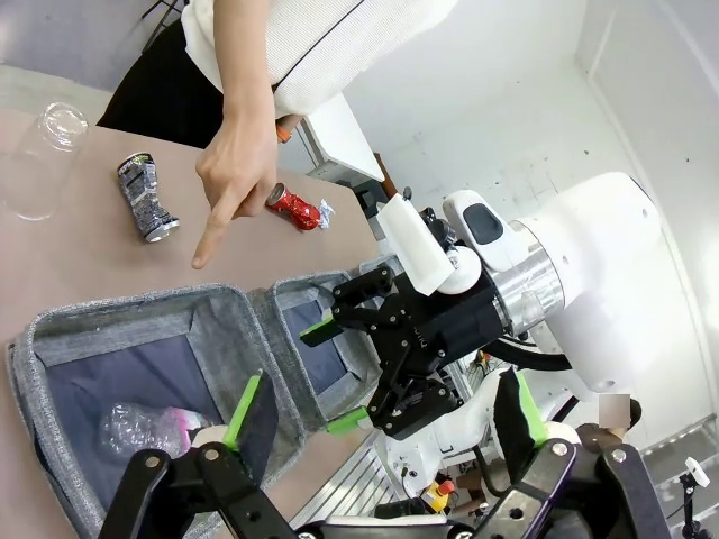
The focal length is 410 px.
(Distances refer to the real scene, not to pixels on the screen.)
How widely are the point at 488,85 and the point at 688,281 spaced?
96.73 inches

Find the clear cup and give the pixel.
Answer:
(44, 157)

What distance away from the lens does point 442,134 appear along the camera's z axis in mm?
3672

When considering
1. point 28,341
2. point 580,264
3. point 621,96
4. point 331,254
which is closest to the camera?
point 28,341

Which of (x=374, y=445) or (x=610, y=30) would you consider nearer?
(x=374, y=445)

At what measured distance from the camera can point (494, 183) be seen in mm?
3527

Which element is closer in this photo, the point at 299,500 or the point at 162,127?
the point at 299,500

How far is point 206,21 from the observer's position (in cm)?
52.2

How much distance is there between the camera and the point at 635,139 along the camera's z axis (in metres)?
2.823

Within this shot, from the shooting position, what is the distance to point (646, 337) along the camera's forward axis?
31.0 centimetres

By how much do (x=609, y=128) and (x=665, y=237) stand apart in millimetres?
1111

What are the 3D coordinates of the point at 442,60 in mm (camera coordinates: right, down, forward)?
(544, -1529, 2570)

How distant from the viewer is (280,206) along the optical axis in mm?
787

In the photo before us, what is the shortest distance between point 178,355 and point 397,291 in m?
0.279

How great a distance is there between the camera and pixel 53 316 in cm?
25.8

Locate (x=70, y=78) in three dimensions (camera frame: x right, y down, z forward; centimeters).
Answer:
(-130.5, -87.8, 130.4)

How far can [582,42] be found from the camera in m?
2.825

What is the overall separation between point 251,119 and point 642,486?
42.8 cm
